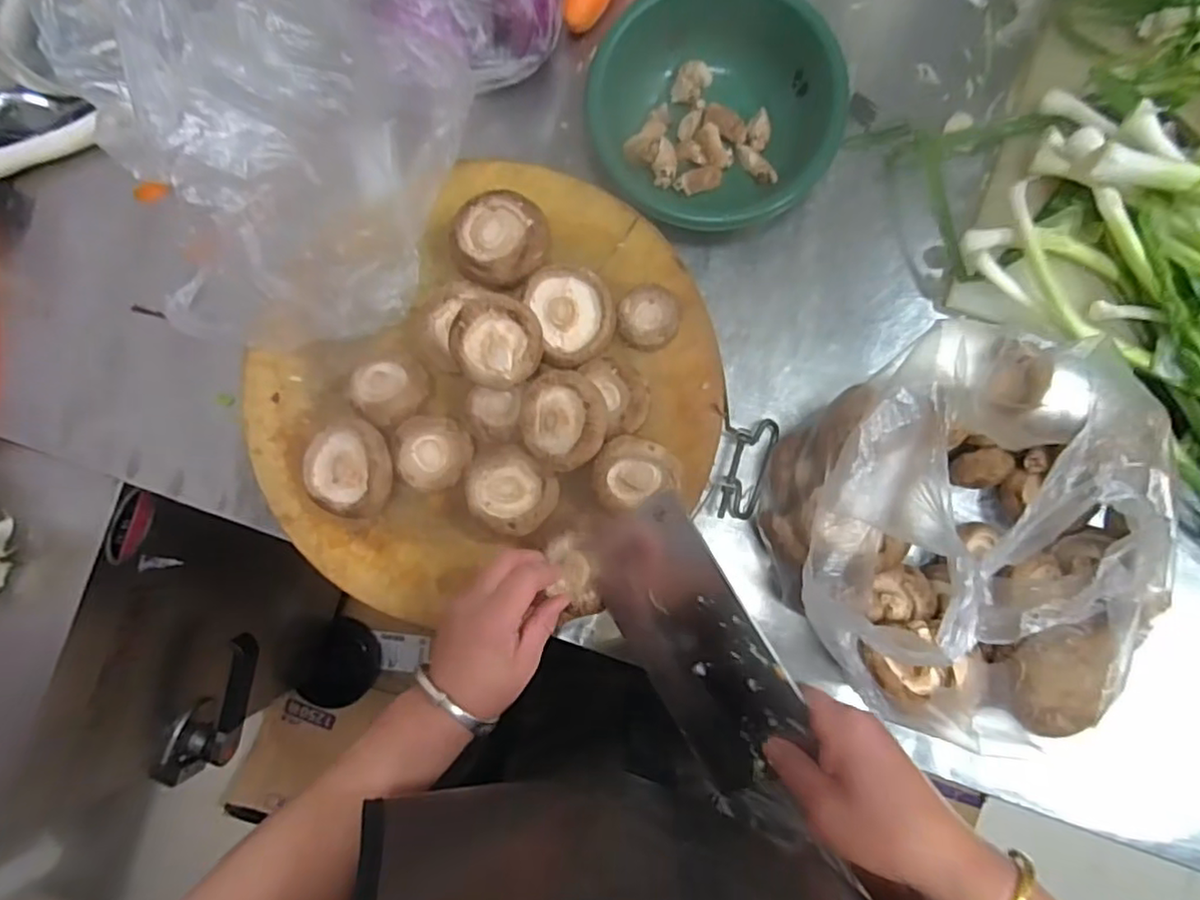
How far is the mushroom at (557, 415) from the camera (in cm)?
45.7
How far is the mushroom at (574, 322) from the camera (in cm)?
48.7
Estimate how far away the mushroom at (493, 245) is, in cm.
48.6
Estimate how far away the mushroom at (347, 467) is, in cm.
47.4
